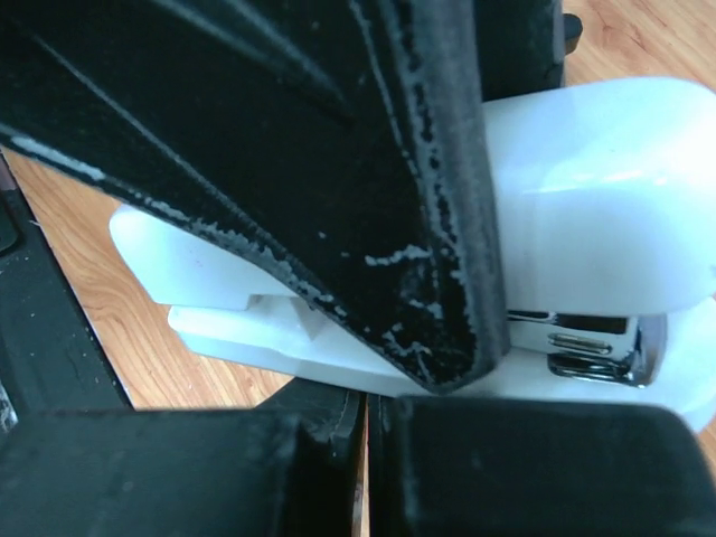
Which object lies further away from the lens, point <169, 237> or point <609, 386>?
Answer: Point <169, 237>.
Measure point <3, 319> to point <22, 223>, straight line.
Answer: 7.7 cm.
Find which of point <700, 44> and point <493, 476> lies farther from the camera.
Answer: Point <700, 44>.
